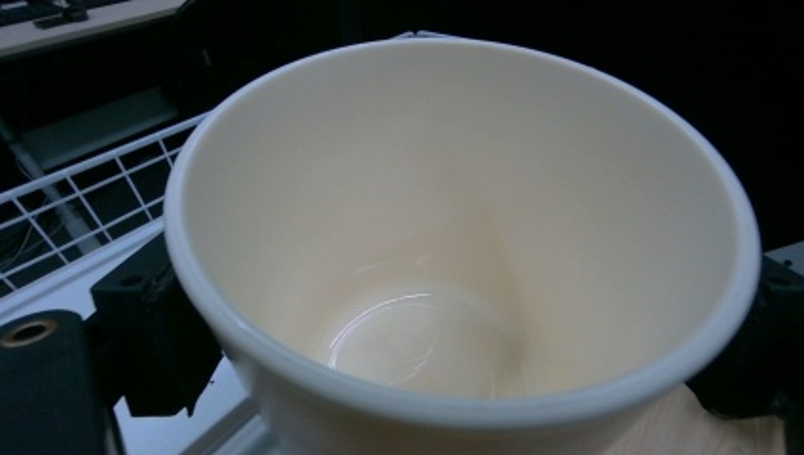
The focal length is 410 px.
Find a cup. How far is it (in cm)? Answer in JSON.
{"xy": [461, 226], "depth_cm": 16.0}
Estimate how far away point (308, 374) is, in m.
0.05
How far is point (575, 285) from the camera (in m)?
0.12
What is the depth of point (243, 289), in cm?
9.7
